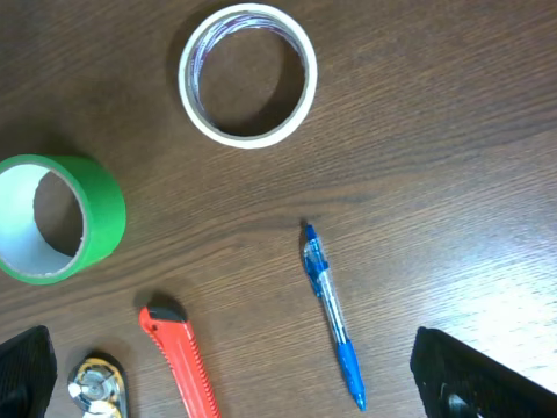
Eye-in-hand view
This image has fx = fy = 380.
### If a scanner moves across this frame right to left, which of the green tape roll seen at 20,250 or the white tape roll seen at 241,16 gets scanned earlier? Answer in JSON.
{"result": "the white tape roll"}

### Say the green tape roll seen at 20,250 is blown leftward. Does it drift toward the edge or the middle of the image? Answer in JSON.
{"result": "the edge"}

